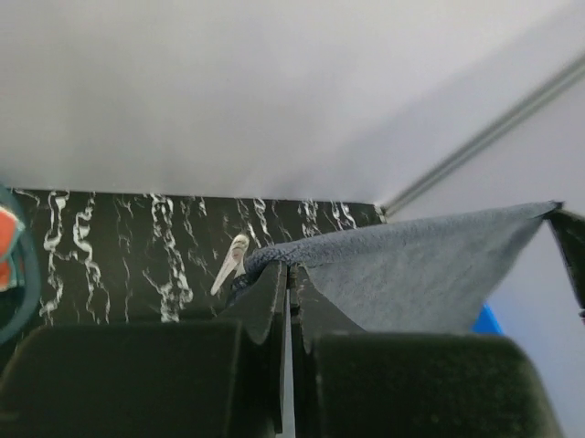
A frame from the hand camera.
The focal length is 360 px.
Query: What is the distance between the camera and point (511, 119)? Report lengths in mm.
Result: 766 mm
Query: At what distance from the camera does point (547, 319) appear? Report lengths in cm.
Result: 73.6 cm
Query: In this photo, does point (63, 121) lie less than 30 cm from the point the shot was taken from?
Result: no
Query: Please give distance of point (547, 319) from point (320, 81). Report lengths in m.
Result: 0.674 m
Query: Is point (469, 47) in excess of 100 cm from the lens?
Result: no
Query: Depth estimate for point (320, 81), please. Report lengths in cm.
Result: 54.0 cm
